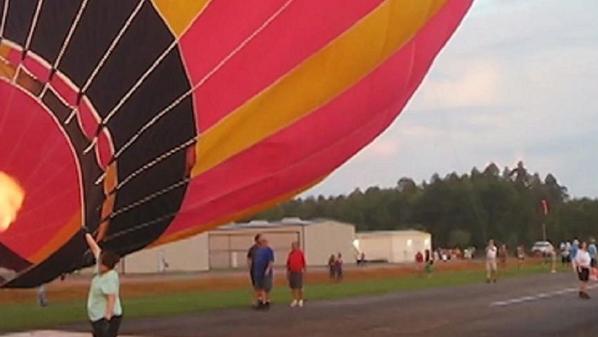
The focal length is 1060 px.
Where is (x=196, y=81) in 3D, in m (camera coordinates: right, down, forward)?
(-0.71, -0.61, 7.35)

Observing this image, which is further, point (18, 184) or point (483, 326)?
point (483, 326)

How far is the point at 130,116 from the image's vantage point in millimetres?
7076

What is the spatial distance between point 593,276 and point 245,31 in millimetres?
22730

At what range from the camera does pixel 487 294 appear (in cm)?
2109

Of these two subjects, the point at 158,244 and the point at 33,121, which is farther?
the point at 158,244

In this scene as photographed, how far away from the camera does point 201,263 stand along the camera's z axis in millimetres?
50968

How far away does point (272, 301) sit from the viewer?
2008cm

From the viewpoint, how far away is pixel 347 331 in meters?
12.7

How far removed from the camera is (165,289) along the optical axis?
26.6 m

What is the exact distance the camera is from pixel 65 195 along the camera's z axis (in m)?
6.95

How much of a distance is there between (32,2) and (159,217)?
1.85 m

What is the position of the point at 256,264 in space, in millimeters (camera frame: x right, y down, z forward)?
(-727, 1630, 17972)

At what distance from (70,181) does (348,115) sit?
114 inches

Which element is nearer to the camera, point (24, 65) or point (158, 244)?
point (24, 65)

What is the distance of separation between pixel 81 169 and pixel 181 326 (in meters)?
7.07

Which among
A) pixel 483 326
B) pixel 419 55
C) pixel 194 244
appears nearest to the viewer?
pixel 419 55

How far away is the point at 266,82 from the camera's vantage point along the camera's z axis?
7.79 metres

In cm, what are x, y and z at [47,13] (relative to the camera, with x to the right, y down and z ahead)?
(-167, -103, 694)

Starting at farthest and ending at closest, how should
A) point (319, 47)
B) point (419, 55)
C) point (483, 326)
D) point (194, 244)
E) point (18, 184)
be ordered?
point (194, 244) → point (483, 326) → point (419, 55) → point (319, 47) → point (18, 184)

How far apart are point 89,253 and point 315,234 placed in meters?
50.3

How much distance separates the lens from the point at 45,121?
22.5 feet

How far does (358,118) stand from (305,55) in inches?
55.8
